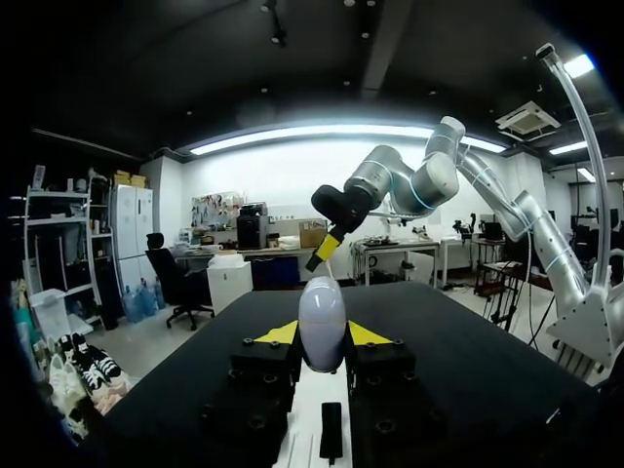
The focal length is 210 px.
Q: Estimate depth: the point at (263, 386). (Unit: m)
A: About 0.059 m
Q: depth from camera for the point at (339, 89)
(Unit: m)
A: About 2.484 m
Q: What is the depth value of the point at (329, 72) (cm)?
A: About 216.4 cm
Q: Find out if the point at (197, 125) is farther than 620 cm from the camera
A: No
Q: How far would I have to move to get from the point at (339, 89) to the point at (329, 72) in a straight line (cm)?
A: About 36.7 cm
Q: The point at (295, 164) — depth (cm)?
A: About 313.4 cm
